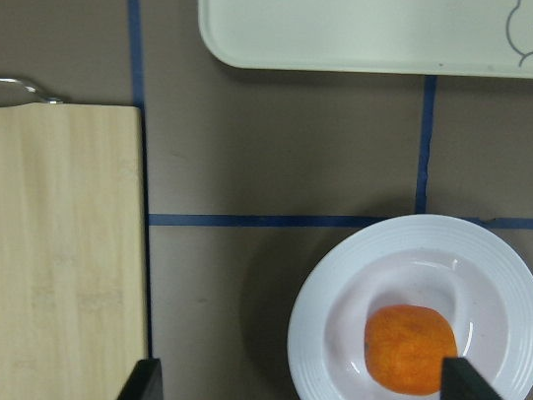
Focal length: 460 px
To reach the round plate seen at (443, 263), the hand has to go right.
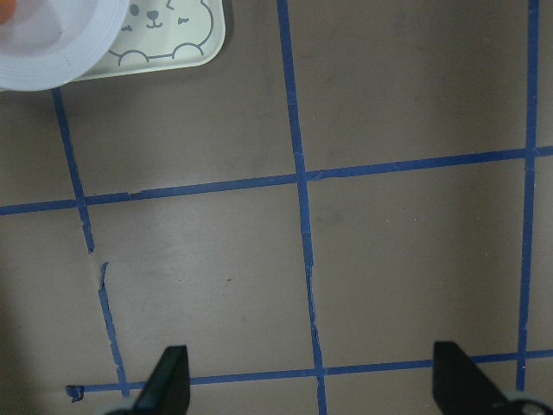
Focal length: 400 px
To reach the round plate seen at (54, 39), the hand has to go left.
